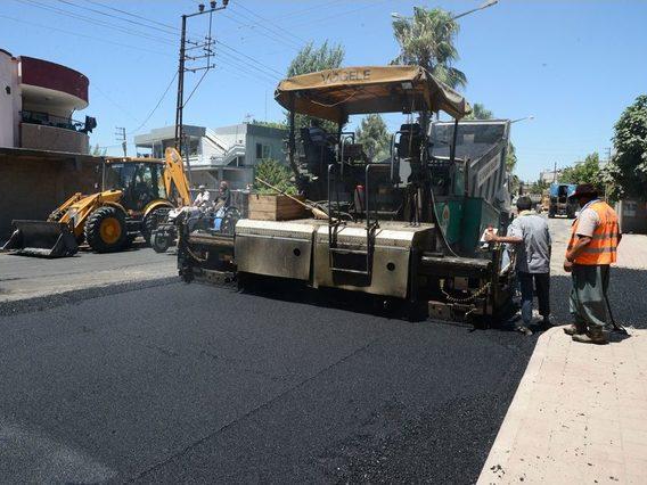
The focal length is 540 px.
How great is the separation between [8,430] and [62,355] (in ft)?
4.59

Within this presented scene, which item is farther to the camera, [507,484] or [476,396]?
[476,396]

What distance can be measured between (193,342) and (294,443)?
2103mm

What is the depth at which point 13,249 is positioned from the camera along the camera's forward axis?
13561 mm

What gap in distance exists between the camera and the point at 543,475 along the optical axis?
9.90ft

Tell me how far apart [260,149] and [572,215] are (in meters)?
20.1

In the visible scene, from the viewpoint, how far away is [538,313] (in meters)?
6.72

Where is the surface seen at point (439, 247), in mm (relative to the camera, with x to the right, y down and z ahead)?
(1355, 60, 6384)

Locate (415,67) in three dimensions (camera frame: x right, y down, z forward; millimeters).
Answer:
(994, -1900, 5902)

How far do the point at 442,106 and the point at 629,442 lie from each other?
4.39 m

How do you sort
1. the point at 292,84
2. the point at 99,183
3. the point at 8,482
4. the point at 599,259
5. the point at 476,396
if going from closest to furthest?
the point at 8,482 → the point at 476,396 → the point at 599,259 → the point at 292,84 → the point at 99,183

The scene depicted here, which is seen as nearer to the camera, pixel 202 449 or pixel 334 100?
pixel 202 449

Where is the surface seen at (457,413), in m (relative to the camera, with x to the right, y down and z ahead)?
(0.93, 1.20, 3.81)

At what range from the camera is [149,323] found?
18.7 ft

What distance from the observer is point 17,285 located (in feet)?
28.1

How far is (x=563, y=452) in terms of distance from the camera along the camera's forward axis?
3256mm

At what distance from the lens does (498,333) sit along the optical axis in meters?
5.67

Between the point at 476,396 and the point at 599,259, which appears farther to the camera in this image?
the point at 599,259

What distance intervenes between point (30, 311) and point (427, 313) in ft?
14.8

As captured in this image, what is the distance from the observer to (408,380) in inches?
172

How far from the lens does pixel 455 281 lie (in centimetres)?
571

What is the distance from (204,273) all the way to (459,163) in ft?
12.5

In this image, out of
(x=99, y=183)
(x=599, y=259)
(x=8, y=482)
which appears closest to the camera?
(x=8, y=482)
